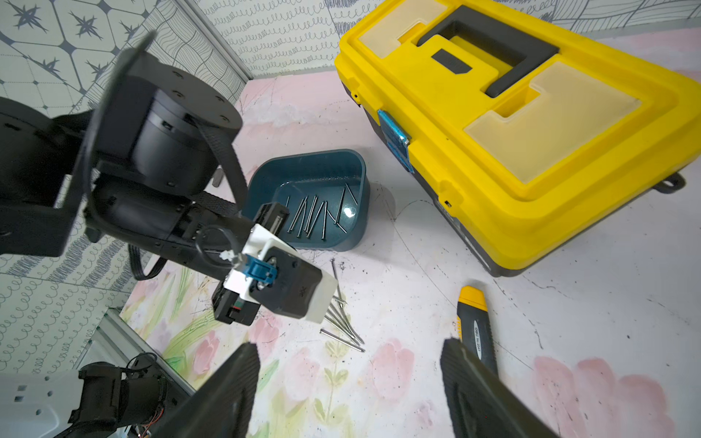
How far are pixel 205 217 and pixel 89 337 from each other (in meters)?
0.706

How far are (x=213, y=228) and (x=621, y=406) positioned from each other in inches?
15.97

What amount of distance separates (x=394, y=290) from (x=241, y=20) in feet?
2.409

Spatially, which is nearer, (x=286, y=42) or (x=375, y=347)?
(x=375, y=347)

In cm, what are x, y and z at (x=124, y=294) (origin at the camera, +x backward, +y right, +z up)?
(-64.1, -58.3, -19.6)

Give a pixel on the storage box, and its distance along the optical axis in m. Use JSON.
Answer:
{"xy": [363, 205], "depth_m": 0.383}

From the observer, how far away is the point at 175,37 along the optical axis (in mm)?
643

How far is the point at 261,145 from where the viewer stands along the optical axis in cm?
62.8

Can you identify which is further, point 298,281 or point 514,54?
point 514,54

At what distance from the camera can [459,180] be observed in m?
0.213

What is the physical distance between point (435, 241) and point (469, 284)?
7.1 centimetres

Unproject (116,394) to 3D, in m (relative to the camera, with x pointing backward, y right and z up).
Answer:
(-0.379, -0.357, -0.260)

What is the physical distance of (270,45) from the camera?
2.234ft

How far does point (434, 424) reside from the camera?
28.5 cm

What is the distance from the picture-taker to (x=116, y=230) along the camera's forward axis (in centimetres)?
17.5

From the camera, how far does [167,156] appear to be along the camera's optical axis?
0.159 metres

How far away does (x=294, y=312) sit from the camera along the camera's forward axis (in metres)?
0.146

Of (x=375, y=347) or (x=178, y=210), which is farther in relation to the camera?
(x=375, y=347)
